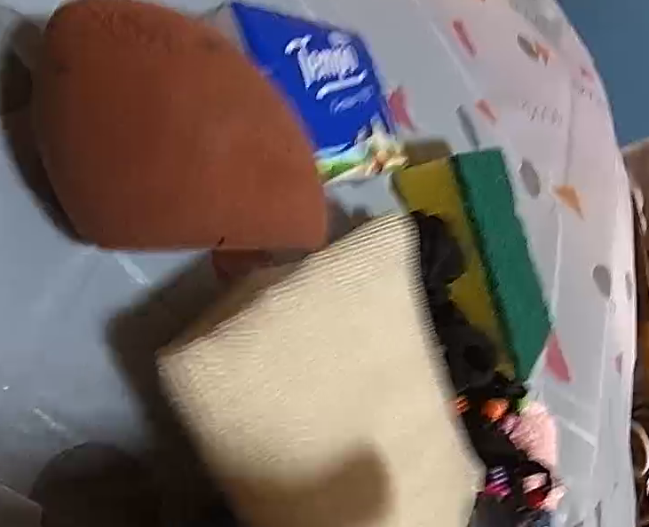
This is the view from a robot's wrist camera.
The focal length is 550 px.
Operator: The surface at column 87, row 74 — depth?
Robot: 8.5 centimeters
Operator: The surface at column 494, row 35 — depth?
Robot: 44.0 centimeters
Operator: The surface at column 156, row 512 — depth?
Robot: 10.3 centimeters
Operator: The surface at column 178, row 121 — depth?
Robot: 8.7 centimeters
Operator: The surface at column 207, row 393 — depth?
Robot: 9.6 centimeters
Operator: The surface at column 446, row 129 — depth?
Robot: 29.0 centimeters
